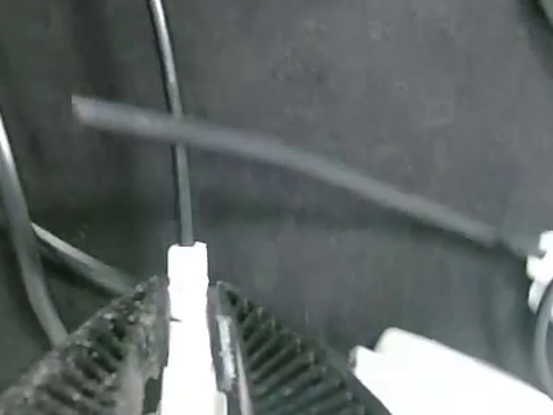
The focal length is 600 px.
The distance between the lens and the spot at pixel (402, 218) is 16.8 cm.
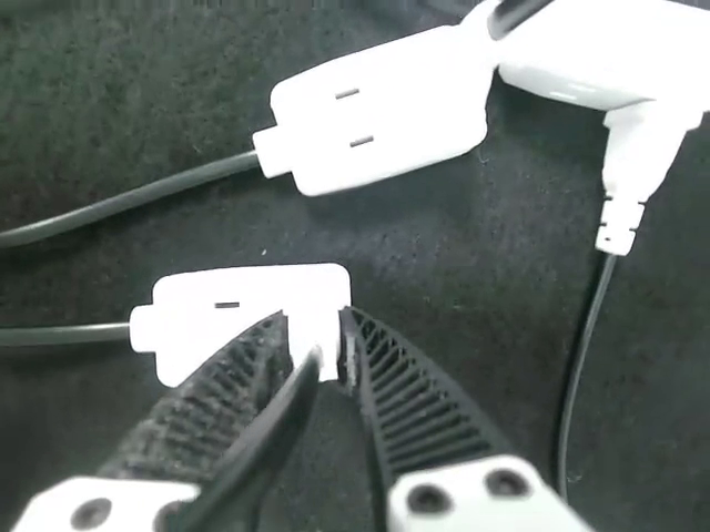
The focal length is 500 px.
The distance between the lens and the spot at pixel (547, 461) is 14.6 cm.
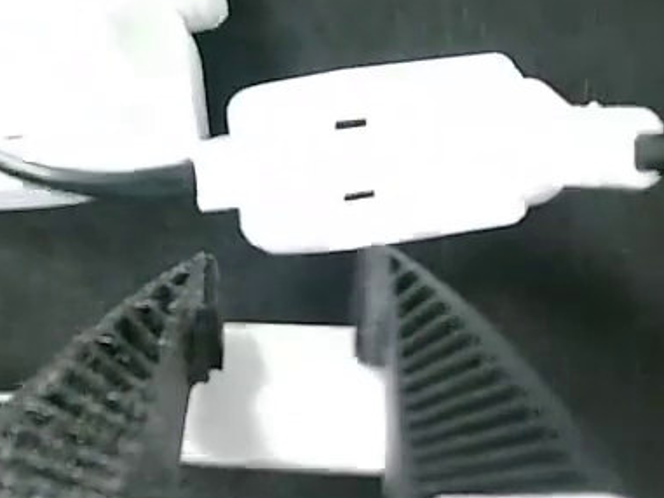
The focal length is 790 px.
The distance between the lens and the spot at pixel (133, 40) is 12.7 cm.
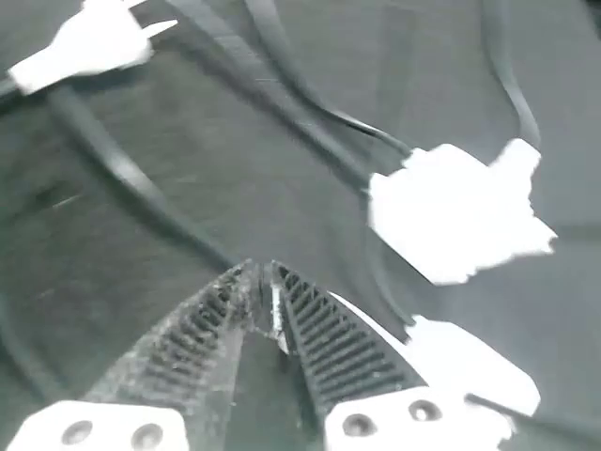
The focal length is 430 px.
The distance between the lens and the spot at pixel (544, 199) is 25.3 cm.
